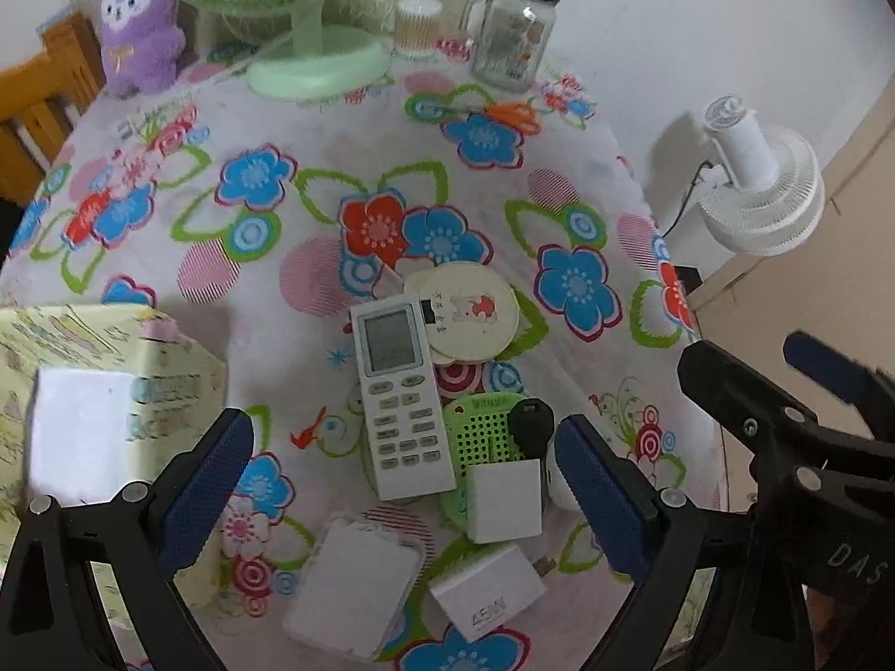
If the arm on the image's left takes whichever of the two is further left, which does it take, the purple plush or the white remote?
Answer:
the purple plush
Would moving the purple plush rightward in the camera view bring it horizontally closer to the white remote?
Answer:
yes
